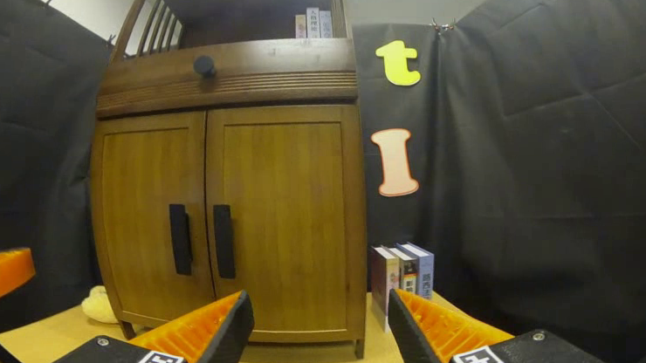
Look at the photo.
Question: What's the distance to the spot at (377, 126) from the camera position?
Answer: about 109.6 centimetres

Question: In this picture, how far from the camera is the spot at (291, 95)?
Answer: about 46.9 centimetres

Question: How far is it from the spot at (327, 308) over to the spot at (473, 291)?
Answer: about 60.2 centimetres

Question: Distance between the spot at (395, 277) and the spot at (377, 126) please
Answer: about 71.9 centimetres

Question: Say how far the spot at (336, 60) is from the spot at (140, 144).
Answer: about 42.0 centimetres

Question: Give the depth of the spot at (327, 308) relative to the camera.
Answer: about 47.3 centimetres

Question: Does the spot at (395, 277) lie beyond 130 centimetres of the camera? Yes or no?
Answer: no

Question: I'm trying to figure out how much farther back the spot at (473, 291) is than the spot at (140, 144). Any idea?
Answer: about 32.0 centimetres

